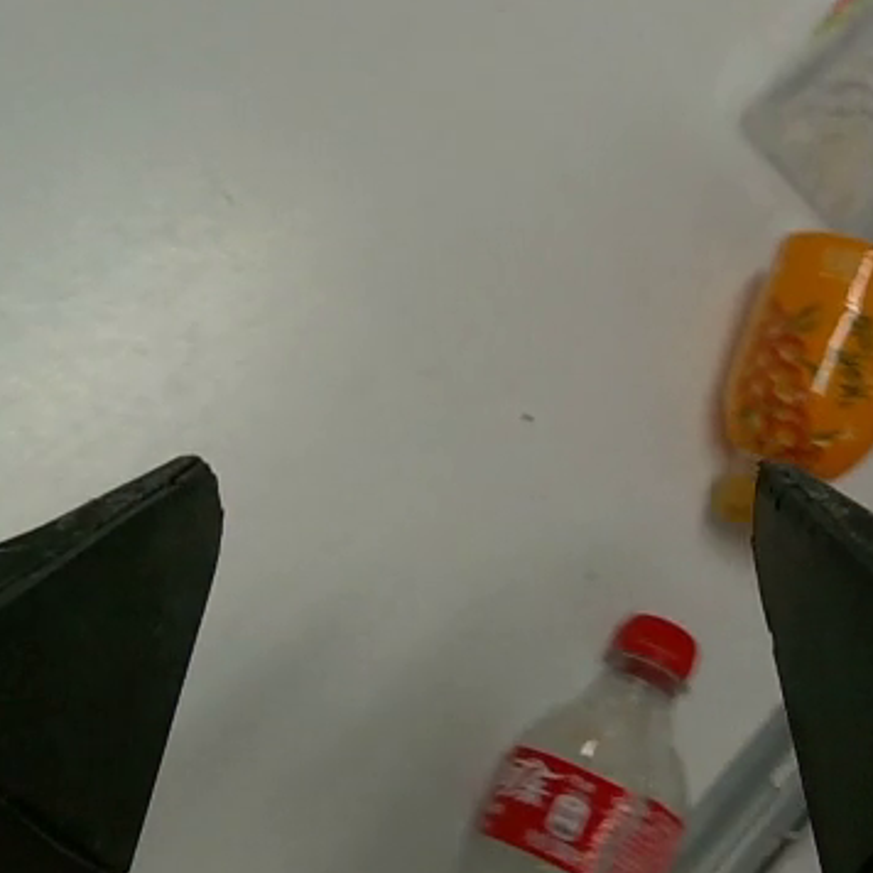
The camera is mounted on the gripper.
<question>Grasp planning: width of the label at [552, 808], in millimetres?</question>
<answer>29 millimetres.</answer>
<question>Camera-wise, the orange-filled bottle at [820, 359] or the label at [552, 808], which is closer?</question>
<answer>The label.</answer>
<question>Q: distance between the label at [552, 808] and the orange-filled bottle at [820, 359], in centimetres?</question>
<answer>18.2 centimetres.</answer>
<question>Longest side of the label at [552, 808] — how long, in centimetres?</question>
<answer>6.2 centimetres.</answer>
